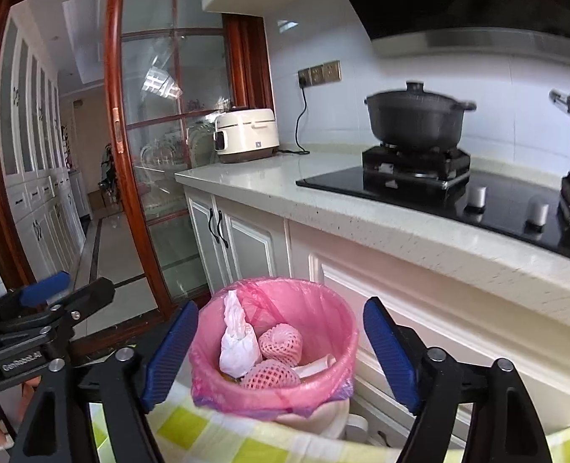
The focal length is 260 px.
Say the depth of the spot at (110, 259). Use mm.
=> 2177 mm
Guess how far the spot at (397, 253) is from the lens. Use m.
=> 0.291 m
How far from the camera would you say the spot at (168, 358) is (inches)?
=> 3.3 in
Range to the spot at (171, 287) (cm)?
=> 134.0 cm
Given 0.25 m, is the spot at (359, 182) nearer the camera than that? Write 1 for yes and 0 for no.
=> 0
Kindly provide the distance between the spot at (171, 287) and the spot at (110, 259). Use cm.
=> 140.3 cm
